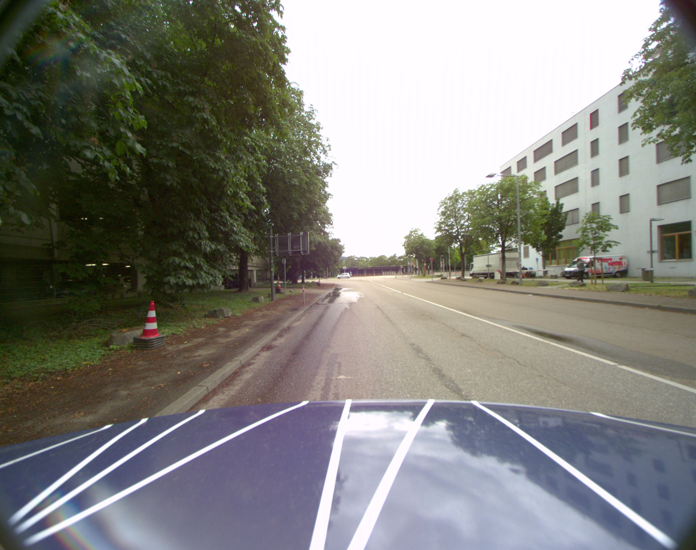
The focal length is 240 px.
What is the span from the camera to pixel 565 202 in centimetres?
3282

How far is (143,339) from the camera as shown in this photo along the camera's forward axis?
4909 millimetres

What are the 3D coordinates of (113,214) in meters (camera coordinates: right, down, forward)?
(-5.99, -1.61, 6.22)

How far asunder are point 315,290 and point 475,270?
25.2 m

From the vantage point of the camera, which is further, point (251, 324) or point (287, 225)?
point (287, 225)

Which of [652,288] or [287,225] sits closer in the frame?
[652,288]

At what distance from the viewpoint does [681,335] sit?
18.5 ft

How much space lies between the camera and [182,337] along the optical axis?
636 cm

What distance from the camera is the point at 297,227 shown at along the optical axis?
19488 millimetres

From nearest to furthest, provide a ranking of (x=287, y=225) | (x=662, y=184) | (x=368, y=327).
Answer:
(x=368, y=327) < (x=287, y=225) < (x=662, y=184)

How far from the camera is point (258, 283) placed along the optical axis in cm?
2973

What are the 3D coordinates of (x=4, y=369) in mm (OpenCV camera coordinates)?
(-5684, 1518, 4028)

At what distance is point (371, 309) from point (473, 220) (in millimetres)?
18597

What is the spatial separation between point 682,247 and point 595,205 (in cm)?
841

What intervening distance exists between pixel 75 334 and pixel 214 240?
13.2 ft

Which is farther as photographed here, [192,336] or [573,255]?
[573,255]

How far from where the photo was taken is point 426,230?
53.8 meters

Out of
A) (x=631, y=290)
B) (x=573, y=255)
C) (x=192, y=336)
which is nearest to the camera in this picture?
(x=192, y=336)

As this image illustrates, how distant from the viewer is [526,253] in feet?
132

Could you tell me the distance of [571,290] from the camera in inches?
554

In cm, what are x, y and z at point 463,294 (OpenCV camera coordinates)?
(761, 109, 1628)

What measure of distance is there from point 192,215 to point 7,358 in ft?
14.7

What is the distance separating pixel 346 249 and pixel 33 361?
30.2 metres
